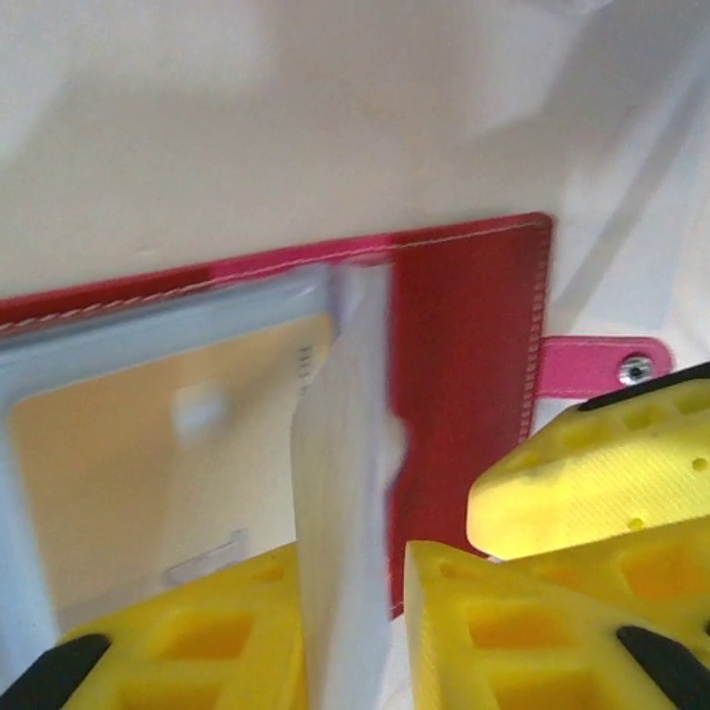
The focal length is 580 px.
(1) How should I move — left/right, up/down — so the gripper aims at the wallet at 83,440?
Solution: left by 0.041 m; up by 0.024 m
